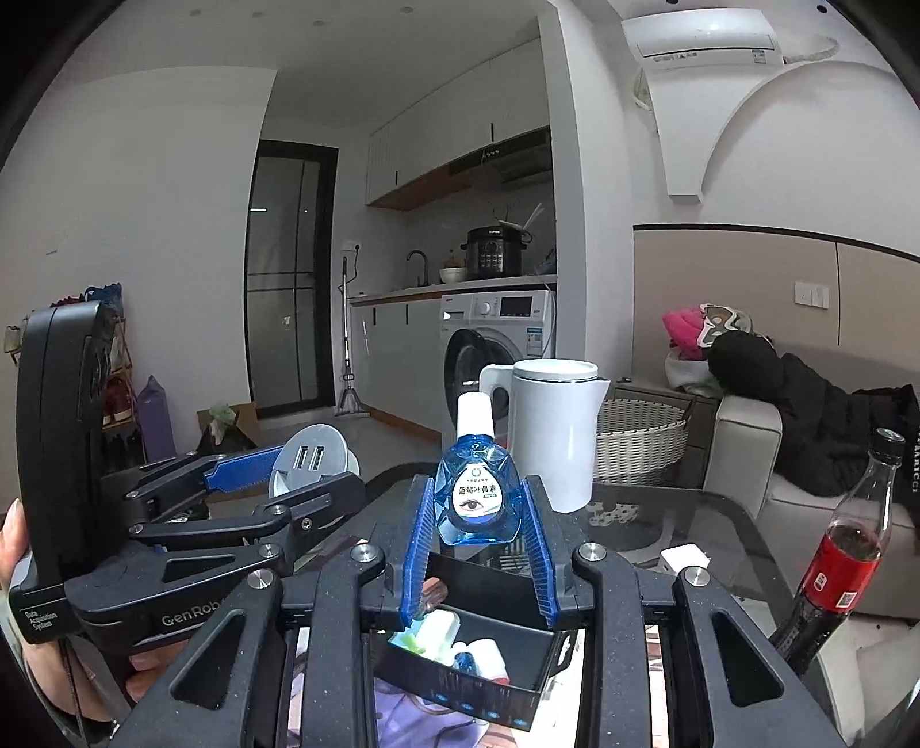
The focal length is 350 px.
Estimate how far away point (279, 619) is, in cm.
6.0
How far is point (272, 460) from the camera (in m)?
0.178
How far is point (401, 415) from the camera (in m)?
2.301
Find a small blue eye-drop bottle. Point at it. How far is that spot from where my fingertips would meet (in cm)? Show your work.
Where the fingertips would meet: pixel (479, 496), depth: about 12.9 cm
Small blue eye-drop bottle: pixel (476, 496), depth: about 11.2 cm
Forward = object depth - fingertip depth = 11.2 - 12.9 = -1.7 cm
Right of the fingertips: about -0.1 cm
Down from the fingertips: about -0.5 cm
Distance = sqrt(forward^2 + right^2 + down^2) = sqrt((-1.7)^2 + (-0.1)^2 + (-0.5)^2) = 1.8 cm
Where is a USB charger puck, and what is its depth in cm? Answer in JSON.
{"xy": [313, 457], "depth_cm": 17.0}
